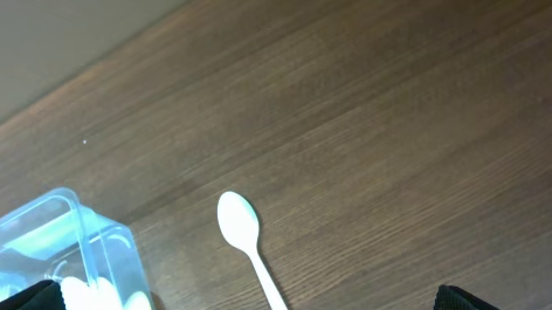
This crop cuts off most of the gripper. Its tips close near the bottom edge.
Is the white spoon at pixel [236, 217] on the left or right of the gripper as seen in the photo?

left

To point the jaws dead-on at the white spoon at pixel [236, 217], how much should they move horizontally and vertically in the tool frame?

left by 0.5 inches, down by 5.2 inches

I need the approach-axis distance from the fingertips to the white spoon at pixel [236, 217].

9.6 inches

